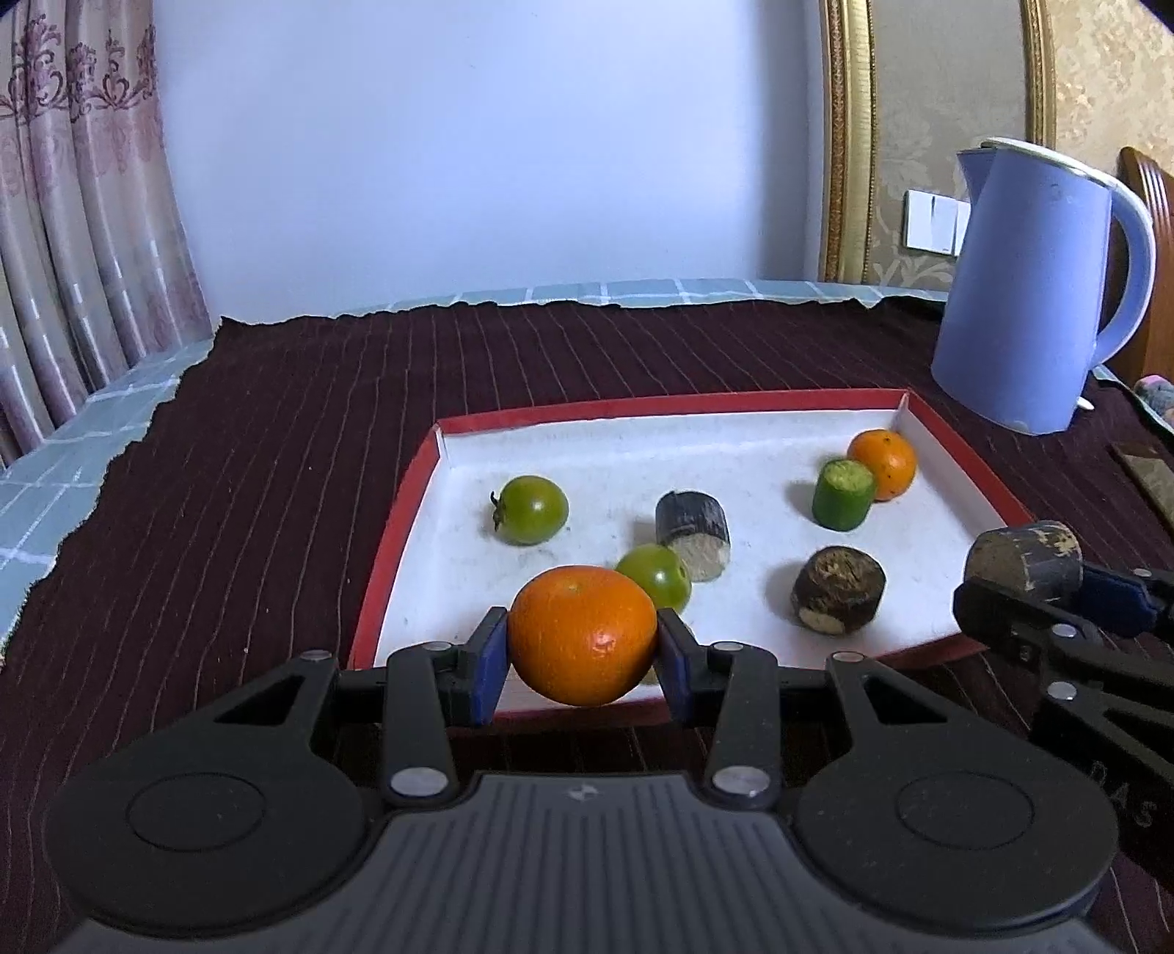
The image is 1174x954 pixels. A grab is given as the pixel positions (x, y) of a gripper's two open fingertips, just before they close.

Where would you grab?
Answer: [[466, 521], [604, 523]]

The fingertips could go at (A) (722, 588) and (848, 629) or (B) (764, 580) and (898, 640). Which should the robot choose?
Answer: B

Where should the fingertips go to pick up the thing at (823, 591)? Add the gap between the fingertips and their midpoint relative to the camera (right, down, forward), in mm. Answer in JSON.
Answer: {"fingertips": [[774, 580], [893, 626]], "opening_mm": 61, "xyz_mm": [113, 52, 226]}

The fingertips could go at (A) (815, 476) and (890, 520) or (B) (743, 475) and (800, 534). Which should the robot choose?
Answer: A

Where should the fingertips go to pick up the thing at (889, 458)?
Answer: [[822, 454], [930, 515]]

